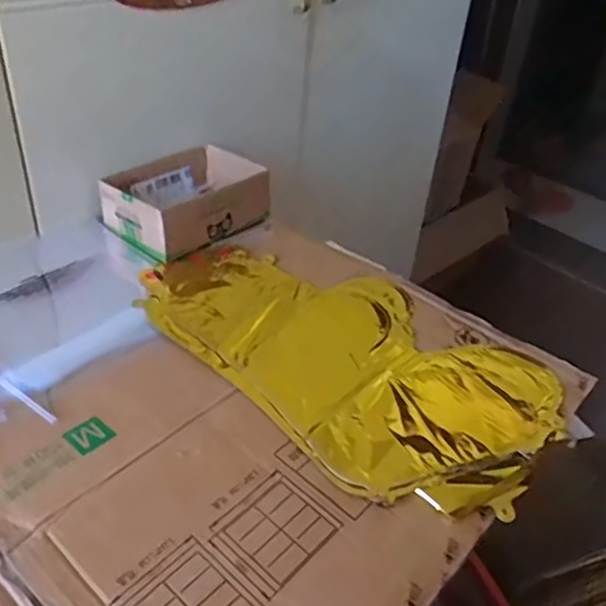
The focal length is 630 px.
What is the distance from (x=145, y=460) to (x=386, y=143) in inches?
49.05

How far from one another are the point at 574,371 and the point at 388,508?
0.287 meters

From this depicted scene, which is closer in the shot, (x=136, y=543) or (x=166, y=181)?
(x=136, y=543)

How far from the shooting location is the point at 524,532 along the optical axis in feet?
2.658

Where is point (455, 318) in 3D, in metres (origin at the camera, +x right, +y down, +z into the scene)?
(0.177, 0.018, 0.735)

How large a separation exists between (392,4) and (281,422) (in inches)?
39.39

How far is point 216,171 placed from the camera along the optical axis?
0.911m

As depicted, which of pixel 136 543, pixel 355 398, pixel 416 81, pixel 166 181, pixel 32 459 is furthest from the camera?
pixel 416 81

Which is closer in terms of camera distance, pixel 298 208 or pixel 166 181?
pixel 166 181

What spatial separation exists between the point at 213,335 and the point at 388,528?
0.872 feet

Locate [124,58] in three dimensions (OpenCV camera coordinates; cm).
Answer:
(-33.6, -46.0, 119.1)

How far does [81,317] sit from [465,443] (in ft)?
1.749

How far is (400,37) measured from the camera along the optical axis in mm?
1326

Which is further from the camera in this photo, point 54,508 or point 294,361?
point 294,361

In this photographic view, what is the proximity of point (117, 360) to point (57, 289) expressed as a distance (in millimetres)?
249

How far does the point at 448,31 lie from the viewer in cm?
127.2

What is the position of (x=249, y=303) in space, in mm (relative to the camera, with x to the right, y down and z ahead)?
(-60, 0, 706)

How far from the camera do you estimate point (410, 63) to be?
1.347 metres

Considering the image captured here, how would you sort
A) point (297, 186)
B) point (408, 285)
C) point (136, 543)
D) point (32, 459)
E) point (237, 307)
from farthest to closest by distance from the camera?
point (297, 186), point (408, 285), point (237, 307), point (32, 459), point (136, 543)

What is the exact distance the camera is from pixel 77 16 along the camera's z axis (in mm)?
1149

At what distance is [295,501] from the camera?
513mm

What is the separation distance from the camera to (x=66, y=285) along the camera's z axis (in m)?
0.829

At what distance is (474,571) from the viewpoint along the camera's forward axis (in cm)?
76.4
